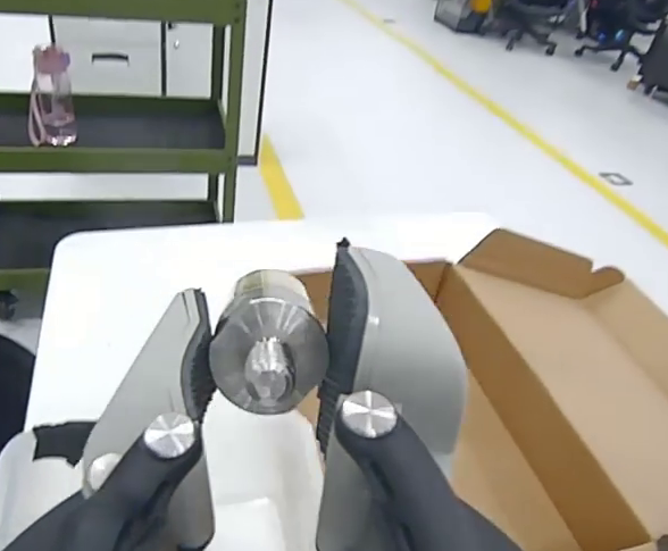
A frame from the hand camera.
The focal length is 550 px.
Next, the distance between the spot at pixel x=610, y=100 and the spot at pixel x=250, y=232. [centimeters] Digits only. 320.1
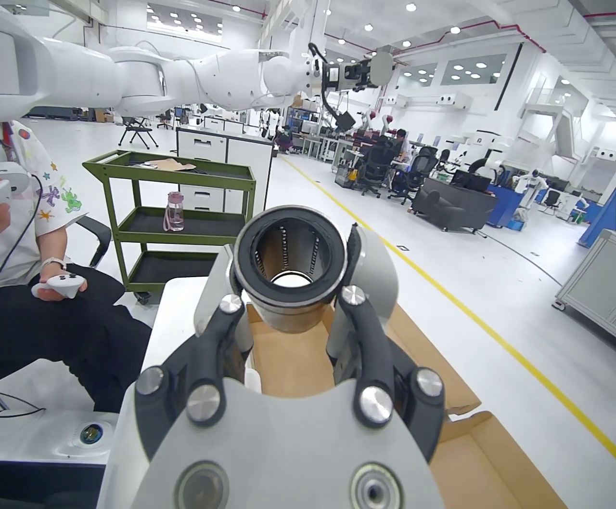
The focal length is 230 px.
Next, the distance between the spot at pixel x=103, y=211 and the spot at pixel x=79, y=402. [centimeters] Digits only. 183.6
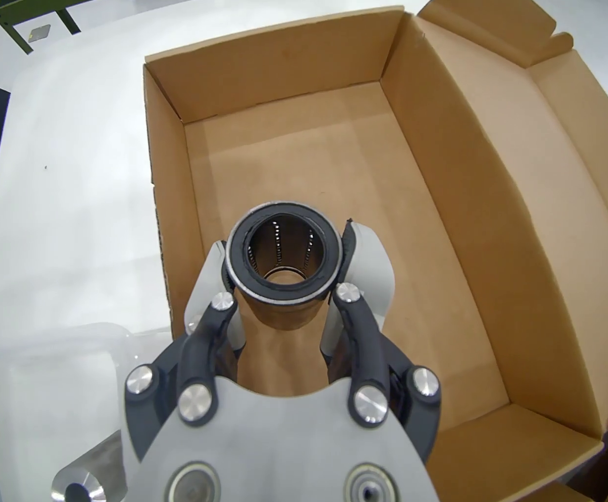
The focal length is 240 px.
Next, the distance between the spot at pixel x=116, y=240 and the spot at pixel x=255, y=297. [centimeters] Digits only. 17.6
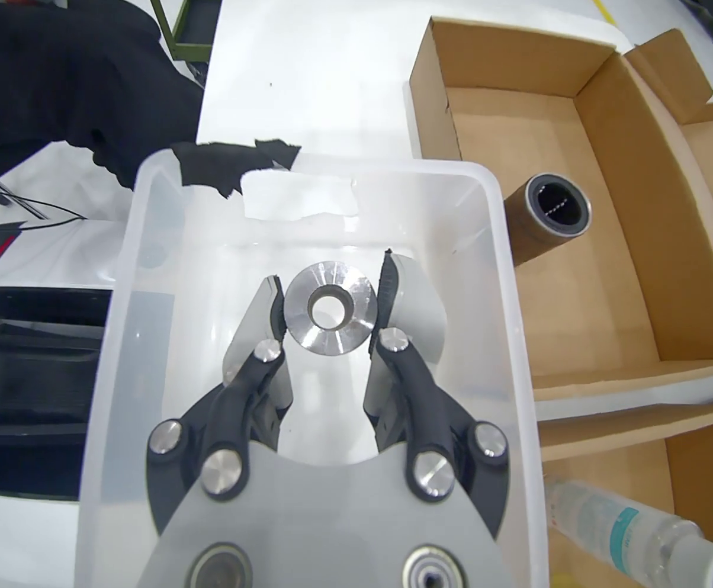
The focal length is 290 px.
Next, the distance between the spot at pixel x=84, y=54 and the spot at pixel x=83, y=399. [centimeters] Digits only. 50.3
